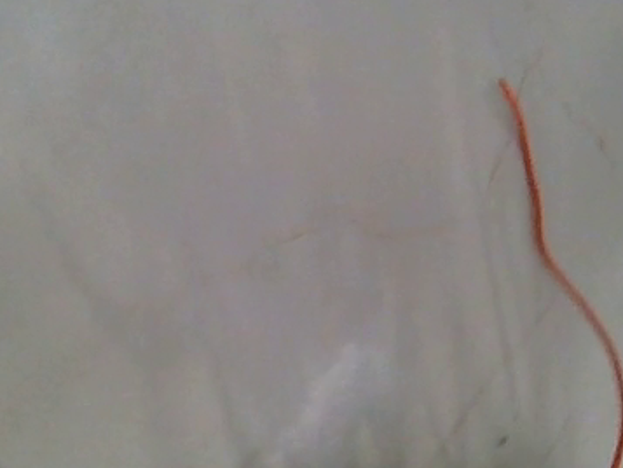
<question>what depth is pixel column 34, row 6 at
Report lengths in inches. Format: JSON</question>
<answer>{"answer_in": 5.7}</answer>
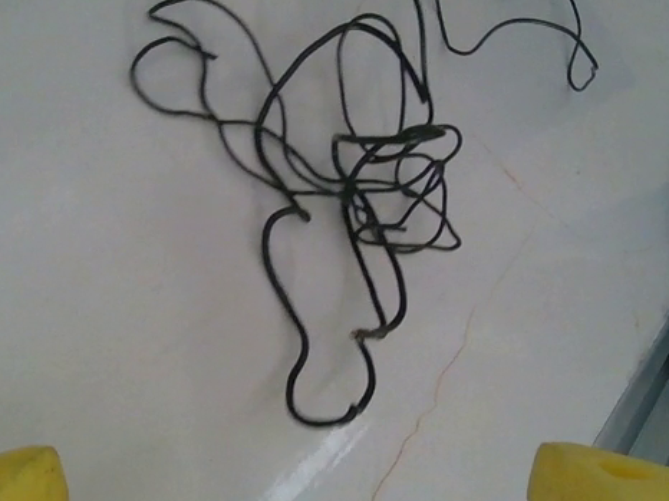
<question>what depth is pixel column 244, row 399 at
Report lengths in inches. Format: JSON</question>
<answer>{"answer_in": 7.1}</answer>
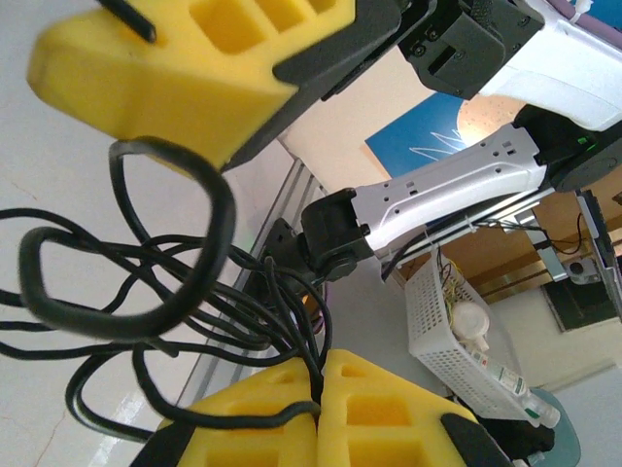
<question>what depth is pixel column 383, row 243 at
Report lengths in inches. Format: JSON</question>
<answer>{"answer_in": 16.8}</answer>
